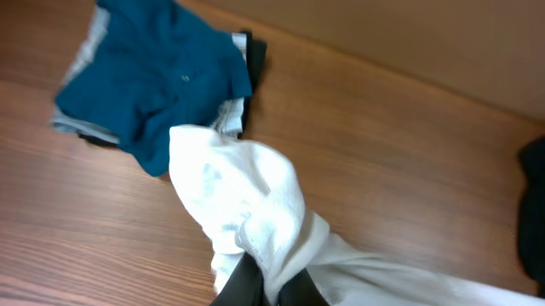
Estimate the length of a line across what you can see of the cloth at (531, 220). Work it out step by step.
Actual span ~ 30.7 cm
Edges: (531, 143), (531, 277)
Span in pixels = 277 - 143 = 134 px
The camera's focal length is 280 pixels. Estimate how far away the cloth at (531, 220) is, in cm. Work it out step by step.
Depth = focal length * actual span / span in pixels = 280 * 30.7 / 134 = 64.1 cm
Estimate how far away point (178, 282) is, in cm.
45.0
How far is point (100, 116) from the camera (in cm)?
37.9
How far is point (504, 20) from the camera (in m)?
0.443
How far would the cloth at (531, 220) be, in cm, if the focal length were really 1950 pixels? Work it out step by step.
Depth = focal length * actual span / span in pixels = 1950 * 30.7 / 134 = 446.8 cm
